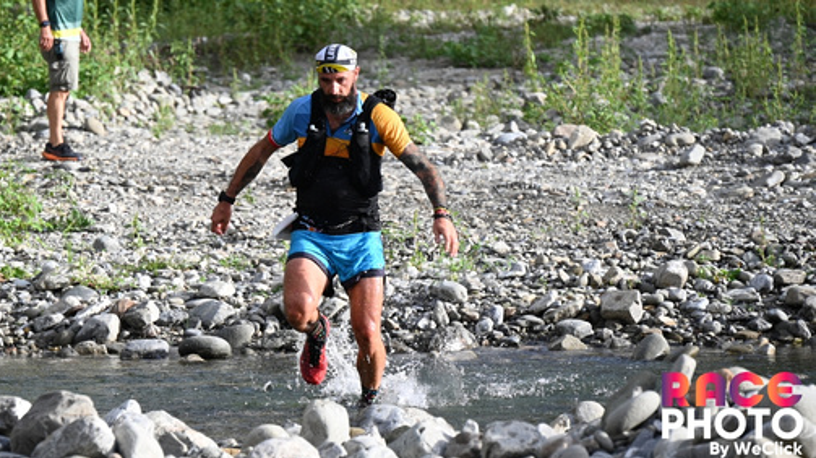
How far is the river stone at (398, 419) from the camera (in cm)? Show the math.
Opposite edges: (356, 417), (432, 417)
Physical span ≈ 37.0 cm
Apparent span = 432 - 356 = 76 px
Focal length ≈ 2560 px
Distance from the camera = focal length * physical span / apparent span = 2560 * 37.0 / 76 = 1246.3 cm
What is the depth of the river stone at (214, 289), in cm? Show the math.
Opposite edges: (197, 289), (235, 289)
Physical span ≈ 27.1 cm
Apparent span = 235 - 197 = 38 px
Distance from the camera = focal length * physical span / apparent span = 2560 * 27.1 / 38 = 1825.7 cm
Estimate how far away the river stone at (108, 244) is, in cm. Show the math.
Opposite edges: (91, 243), (121, 243)
Physical span ≈ 23.7 cm
Apparent span = 121 - 91 = 30 px
Distance from the camera = focal length * physical span / apparent span = 2560 * 23.7 / 30 = 2022.4 cm
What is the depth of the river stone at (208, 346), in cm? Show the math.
Opposite edges: (178, 347), (231, 347)
Physical span ≈ 34.9 cm
Apparent span = 231 - 178 = 53 px
Distance from the camera = focal length * physical span / apparent span = 2560 * 34.9 / 53 = 1685.7 cm
